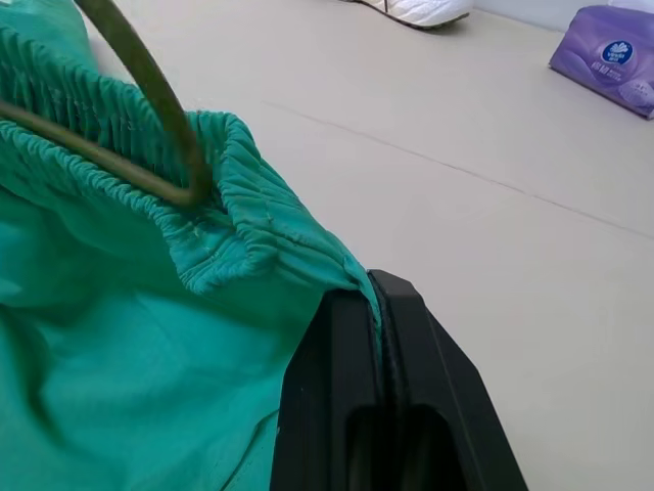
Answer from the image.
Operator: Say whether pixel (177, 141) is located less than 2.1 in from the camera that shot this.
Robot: no
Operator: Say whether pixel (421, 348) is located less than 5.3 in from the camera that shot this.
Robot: yes
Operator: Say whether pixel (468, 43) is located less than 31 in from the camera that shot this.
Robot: yes
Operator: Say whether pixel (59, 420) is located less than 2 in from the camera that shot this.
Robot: no
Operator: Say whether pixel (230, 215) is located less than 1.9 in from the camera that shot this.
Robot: no
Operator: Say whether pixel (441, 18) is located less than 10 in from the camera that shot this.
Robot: no
